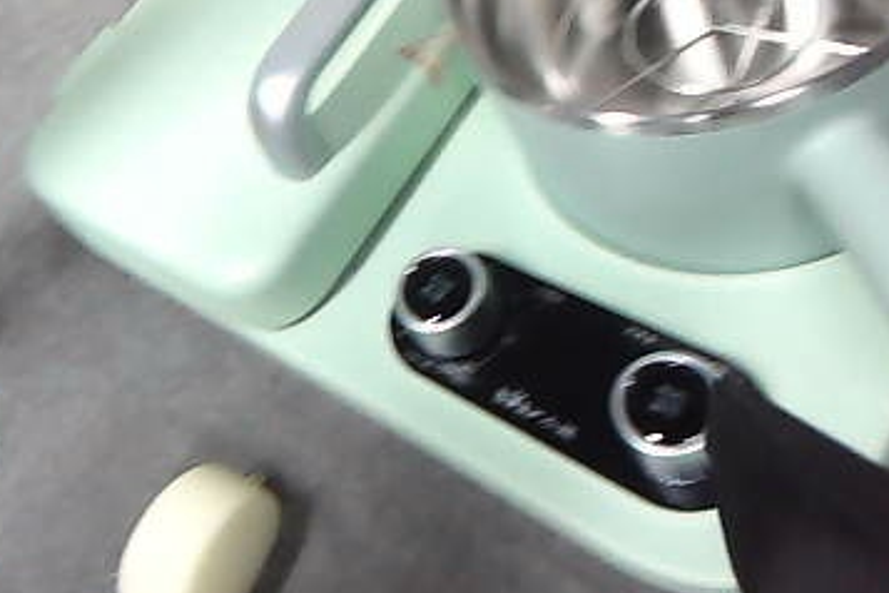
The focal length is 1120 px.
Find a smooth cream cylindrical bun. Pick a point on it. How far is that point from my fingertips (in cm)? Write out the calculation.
Where the fingertips would meet: pixel (350, 420), depth ≈ 12.3 cm
Smooth cream cylindrical bun: pixel (202, 539), depth ≈ 39.8 cm
Ahead = object depth − fingertip depth = 39.8 − 12.3 = 27.5 cm
Right of the fingertips ≈ -5.0 cm
Down from the fingertips ≈ 10.8 cm
Total distance = √(ahead² + right² + down²) = √(27.5² + (-5.0)² + 10.8²) = 30.0 cm
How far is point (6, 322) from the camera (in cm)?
55.7
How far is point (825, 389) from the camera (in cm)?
32.5
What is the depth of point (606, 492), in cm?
33.3
